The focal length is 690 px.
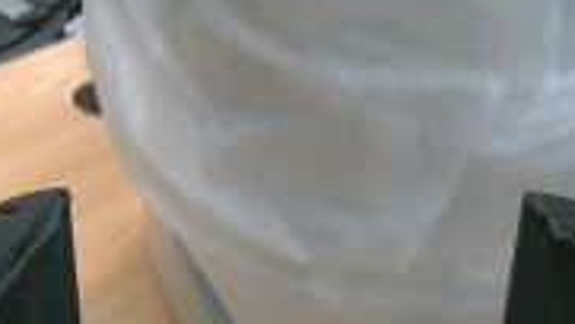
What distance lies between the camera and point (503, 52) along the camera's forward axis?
0.598ft

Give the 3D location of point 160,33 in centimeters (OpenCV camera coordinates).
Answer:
(-4.2, -4.1, 23.1)

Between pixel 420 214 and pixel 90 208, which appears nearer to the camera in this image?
pixel 420 214

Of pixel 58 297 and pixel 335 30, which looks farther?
pixel 335 30

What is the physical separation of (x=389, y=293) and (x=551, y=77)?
0.288 ft

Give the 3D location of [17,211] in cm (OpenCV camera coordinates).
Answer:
(-3.9, 0.7, 9.7)

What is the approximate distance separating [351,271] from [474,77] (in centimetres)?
7.3

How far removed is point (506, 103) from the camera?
0.187 meters

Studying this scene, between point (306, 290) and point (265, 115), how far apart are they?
0.206ft

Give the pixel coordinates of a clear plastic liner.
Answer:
(405, 103)

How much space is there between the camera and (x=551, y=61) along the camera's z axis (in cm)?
18.6

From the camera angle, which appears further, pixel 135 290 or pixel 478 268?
pixel 135 290

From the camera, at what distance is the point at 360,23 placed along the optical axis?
0.185m

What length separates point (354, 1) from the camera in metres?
0.183

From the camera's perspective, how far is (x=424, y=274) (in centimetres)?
22.6

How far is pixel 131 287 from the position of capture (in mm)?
371

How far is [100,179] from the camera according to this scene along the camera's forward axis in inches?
17.27

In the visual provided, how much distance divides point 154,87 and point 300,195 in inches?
2.53
